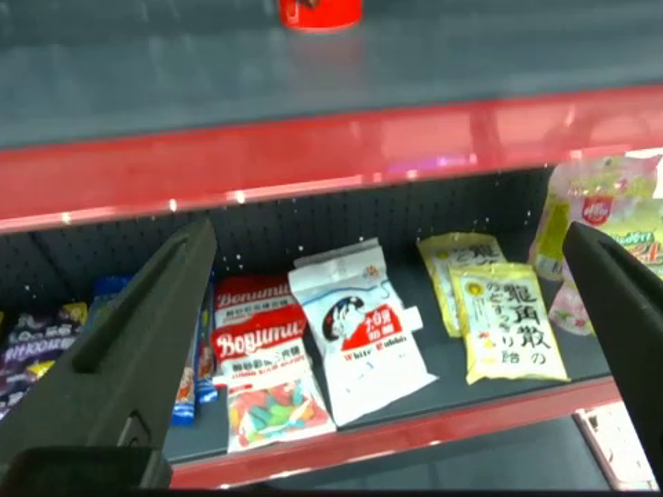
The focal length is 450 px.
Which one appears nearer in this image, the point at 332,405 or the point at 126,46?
the point at 126,46

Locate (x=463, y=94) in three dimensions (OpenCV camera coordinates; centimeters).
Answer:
(7.5, -8.8, 25.6)

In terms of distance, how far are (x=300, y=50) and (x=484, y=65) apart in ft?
0.415

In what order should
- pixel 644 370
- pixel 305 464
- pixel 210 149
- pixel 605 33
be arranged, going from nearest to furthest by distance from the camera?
pixel 644 370
pixel 210 149
pixel 605 33
pixel 305 464

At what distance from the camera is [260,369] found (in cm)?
57.2

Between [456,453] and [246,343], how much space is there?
55.7 centimetres

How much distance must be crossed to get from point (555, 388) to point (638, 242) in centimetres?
21.2

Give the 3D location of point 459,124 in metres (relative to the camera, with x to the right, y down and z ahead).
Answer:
(0.073, -0.070, 0.256)

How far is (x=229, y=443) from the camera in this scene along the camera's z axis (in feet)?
1.763

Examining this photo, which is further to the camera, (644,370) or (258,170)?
(258,170)

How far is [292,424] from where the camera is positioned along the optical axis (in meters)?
0.542

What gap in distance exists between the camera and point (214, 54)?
1.055ft

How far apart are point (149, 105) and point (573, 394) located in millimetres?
590

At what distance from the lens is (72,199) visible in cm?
24.7

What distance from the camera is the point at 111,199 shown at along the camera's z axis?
24.9 centimetres

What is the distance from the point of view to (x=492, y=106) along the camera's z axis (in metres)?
0.256

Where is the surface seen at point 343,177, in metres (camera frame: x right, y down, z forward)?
(0.007, -0.040, 0.258)

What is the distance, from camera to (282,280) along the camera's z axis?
0.705 metres

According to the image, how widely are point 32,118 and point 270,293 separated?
451mm

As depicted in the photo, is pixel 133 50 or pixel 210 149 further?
pixel 133 50

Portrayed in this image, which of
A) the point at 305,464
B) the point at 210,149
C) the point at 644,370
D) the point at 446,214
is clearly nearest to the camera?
the point at 644,370

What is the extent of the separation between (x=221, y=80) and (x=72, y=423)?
25.1 cm

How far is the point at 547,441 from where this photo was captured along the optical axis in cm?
90.1
